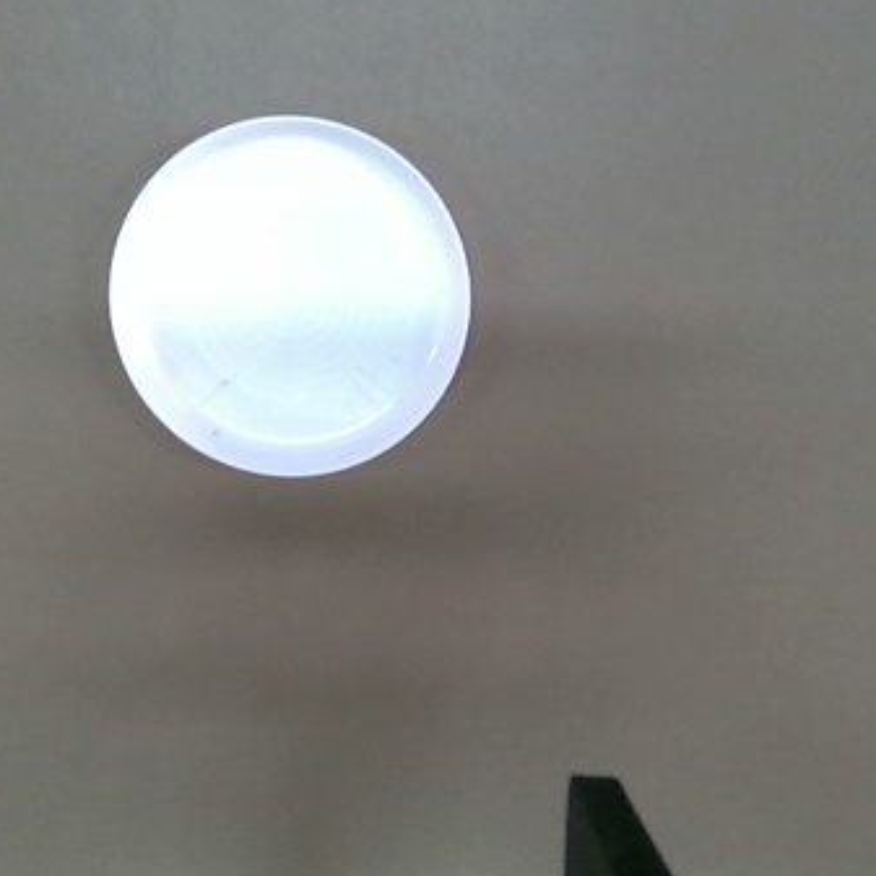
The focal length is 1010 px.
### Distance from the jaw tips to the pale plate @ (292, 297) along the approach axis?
Roughly 37.7cm

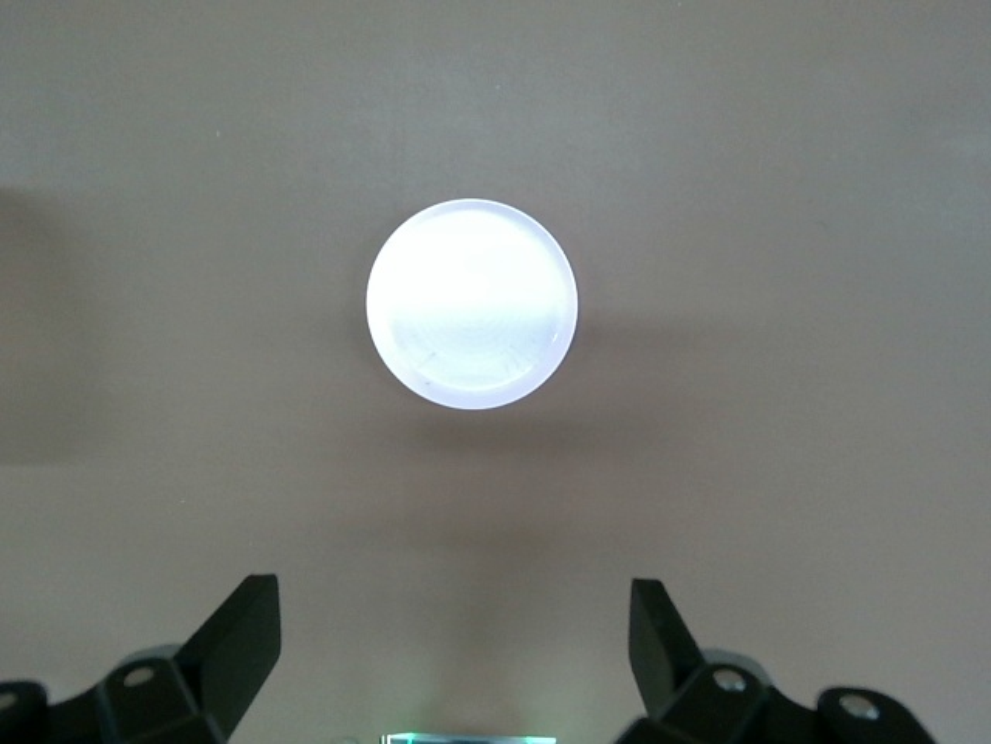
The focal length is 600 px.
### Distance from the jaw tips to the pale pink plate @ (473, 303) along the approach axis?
Roughly 38.5cm

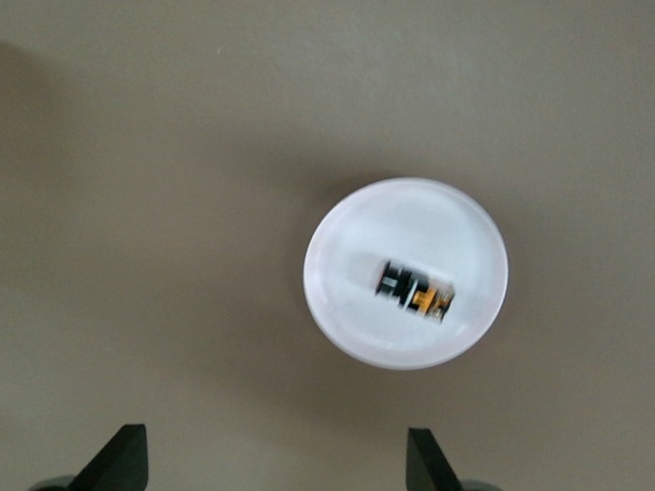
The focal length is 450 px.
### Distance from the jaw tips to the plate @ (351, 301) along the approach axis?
Roughly 27.7cm

